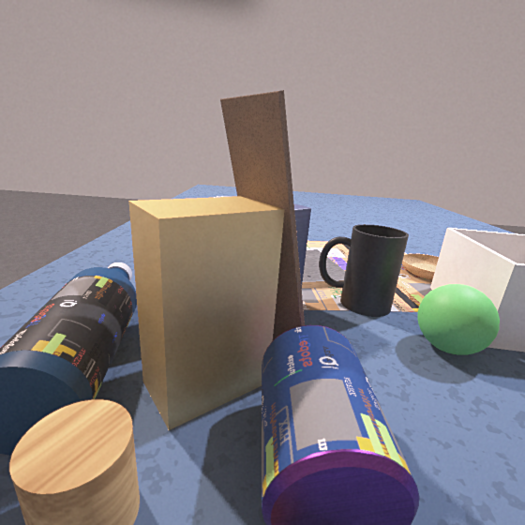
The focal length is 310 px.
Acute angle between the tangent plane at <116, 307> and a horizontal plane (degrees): 60 degrees
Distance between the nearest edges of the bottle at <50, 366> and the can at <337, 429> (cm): 11.0cm
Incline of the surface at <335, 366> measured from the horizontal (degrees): 8 degrees
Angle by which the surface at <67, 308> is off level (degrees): 6 degrees
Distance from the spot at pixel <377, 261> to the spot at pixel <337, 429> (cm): 26.5cm
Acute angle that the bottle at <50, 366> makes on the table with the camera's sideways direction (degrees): 81 degrees
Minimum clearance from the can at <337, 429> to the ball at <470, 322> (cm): 12.5cm
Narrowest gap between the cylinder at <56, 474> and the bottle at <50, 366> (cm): 1.6cm
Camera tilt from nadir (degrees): 70 degrees
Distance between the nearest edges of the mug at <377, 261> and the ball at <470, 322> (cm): 4.2cm
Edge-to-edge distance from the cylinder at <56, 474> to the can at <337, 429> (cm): 6.6cm
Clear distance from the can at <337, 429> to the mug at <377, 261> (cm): 16.2cm
